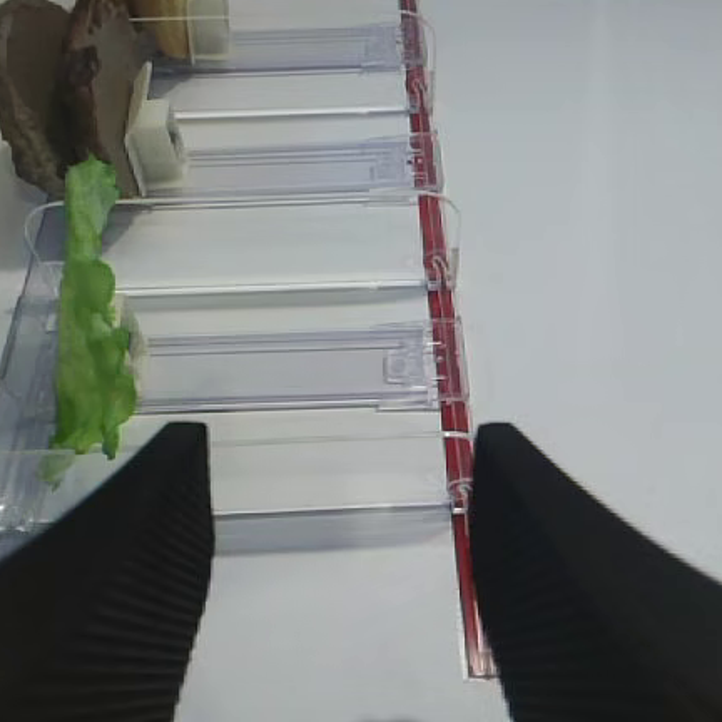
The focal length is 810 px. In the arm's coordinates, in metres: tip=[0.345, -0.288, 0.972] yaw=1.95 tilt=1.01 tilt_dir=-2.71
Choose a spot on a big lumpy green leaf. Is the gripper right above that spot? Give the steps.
Big lumpy green leaf: at (91, 331)
Spot straight below the gripper: (381, 697)
Error right in the picture ≈ -0.081 m
Error up in the picture ≈ 0.082 m
Picture right, in the arm's axes = (cos(yaw), sin(yaw)) = (cos(1.95), sin(1.95)) = (-0.370, 0.929)
Picture up, in the arm's axes = (-sin(yaw), cos(yaw)) = (-0.929, -0.370)
Move = error right × picture right + error up × picture up = -0.081 × (-0.370, 0.929) + 0.082 × (-0.929, -0.370) = (-0.046, -0.106) m
Goal = tip + move = (0.345, -0.288) + (-0.046, -0.106) = (0.299, -0.394) m
Length of the move = √((-0.046)² + (-0.106)²) = 0.116 m
Lined up (within 0.02 m)? 0.116 ≥ 0.02, so no
